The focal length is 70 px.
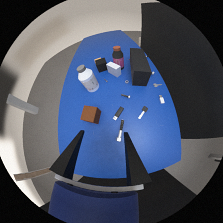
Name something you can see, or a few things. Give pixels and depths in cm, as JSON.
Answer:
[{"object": "plug", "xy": [118, 113], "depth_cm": 25.8}, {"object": "box", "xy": [113, 69], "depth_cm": 27.2}, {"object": "key", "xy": [144, 111], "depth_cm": 25.0}, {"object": "block", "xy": [91, 114], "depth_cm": 22.8}, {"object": "bolt", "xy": [120, 131], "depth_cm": 23.3}, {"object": "bottle", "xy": [87, 78], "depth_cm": 23.1}]

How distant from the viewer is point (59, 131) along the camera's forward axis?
289mm

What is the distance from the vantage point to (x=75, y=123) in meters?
0.284

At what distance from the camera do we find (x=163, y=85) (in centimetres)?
26.8

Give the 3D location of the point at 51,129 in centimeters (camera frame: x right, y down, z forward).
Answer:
(-130.0, 38.7, 123.1)

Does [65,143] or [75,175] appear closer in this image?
[65,143]

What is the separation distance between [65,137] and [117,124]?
0.783 ft

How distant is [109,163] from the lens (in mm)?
221

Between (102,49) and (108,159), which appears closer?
(108,159)

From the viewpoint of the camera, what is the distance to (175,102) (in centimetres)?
53.8

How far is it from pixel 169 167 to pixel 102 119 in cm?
138.2

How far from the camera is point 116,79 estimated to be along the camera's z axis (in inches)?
12.26

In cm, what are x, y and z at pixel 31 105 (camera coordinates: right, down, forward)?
(-231.3, -17.8, 124.0)

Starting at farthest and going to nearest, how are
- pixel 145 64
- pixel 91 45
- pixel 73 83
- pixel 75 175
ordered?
pixel 75 175 > pixel 91 45 > pixel 73 83 > pixel 145 64

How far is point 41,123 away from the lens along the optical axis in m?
1.344

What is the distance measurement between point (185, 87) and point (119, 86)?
1.836 feet

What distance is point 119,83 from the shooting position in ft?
0.989

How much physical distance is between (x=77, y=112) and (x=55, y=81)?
227.1 cm
